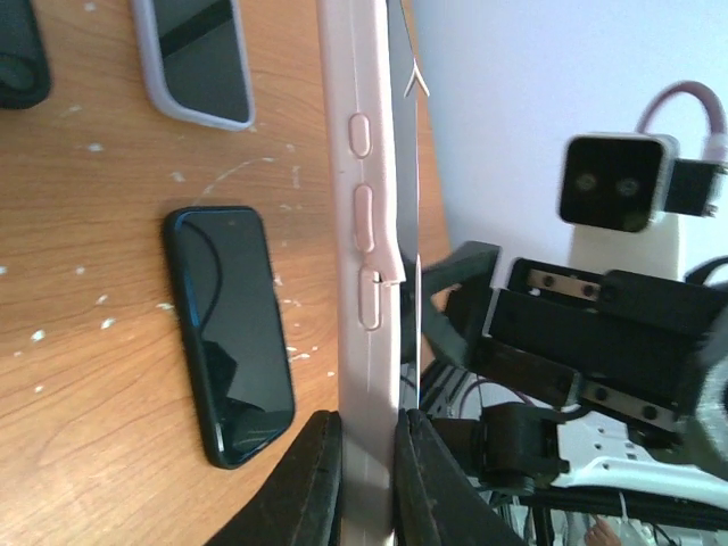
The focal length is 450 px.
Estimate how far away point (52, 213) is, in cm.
19.0
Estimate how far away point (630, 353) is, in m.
0.19
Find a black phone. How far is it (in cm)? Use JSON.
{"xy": [223, 287], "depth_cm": 25.9}
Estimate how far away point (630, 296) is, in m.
0.19
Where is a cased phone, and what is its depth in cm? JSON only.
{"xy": [190, 39], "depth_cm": 25.5}
